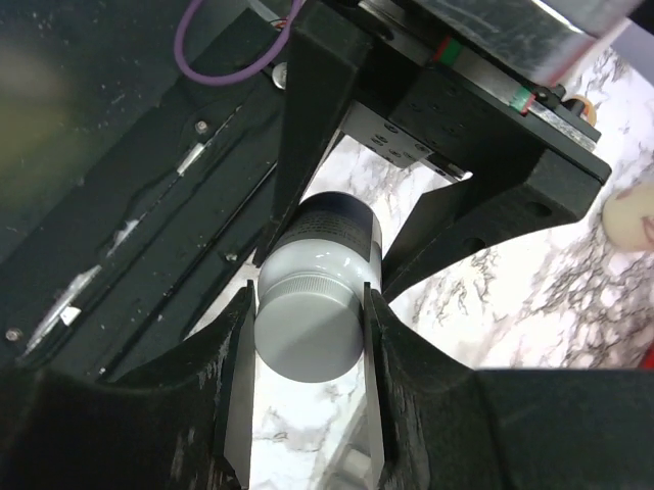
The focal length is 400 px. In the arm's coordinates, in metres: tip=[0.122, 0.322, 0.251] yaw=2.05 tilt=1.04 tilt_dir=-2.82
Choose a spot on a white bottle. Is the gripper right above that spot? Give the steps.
White bottle: at (319, 265)
Spot straight below the gripper: (313, 300)
Error right in the image ≈ 0.001 m
Error up in the image ≈ 0.013 m
Image right, in the arm's axes = (cos(yaw), sin(yaw)) = (cos(2.05), sin(2.05)) = (-0.461, 0.887)
Image up, in the arm's axes = (-sin(yaw), cos(yaw)) = (-0.887, -0.461)
Move = error right · image right + error up · image up = 0.001 · (-0.461, 0.887) + 0.013 · (-0.887, -0.461) = (-0.012, -0.005) m
New position = tip + move = (0.122, 0.322) + (-0.012, -0.005) = (0.110, 0.317) m
Distance to move = √((-0.012)² + (-0.005)²) = 0.013 m
Lined up (within 0.02 m)? 0.013 < 0.02, so yes
